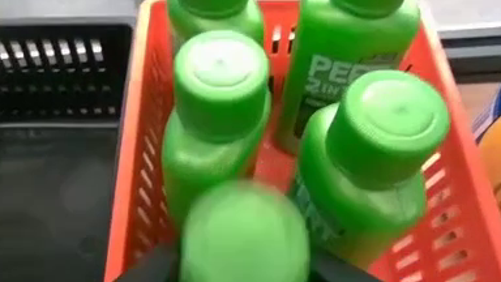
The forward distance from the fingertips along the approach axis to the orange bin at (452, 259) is 2.0cm.
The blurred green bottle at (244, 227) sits 2.3cm from the gripper's fingertips.
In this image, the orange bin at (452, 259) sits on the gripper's right.
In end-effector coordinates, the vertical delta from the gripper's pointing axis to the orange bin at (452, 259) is 1.5cm down.
